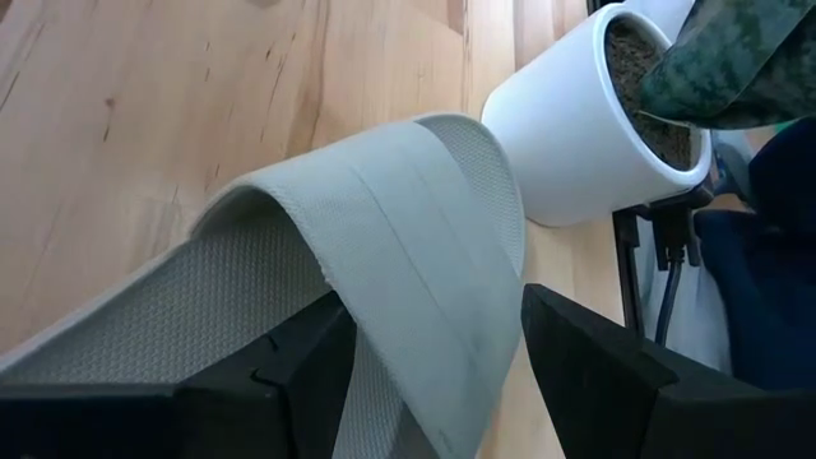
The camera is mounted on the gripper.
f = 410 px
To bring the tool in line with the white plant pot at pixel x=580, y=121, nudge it right.
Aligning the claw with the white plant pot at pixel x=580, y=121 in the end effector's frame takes 2.5 in right and 1.6 in up.
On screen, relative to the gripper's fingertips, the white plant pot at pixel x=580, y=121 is higher.
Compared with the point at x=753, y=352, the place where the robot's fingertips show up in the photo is higher.
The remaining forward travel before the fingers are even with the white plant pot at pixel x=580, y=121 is 3.5 in.
